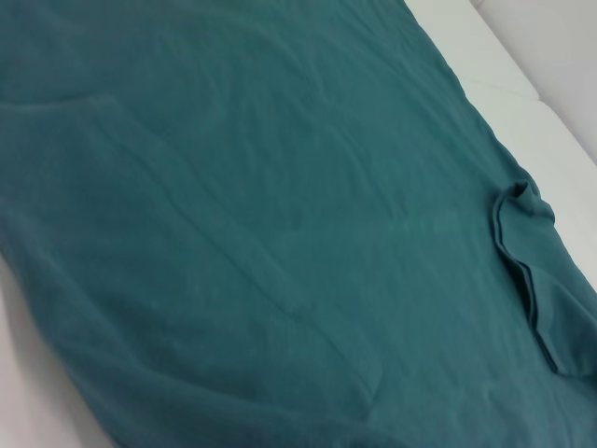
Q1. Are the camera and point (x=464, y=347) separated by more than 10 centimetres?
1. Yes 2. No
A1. 1

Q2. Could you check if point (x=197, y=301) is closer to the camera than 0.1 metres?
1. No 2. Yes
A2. 1

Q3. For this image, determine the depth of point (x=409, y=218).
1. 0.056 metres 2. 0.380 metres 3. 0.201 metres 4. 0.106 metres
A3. 2

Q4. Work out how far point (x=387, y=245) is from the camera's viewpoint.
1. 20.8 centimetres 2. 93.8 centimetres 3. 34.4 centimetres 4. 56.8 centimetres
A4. 3

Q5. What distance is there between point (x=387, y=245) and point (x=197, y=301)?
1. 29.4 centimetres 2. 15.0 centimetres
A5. 2

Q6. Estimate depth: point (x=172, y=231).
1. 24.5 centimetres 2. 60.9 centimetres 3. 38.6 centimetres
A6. 1

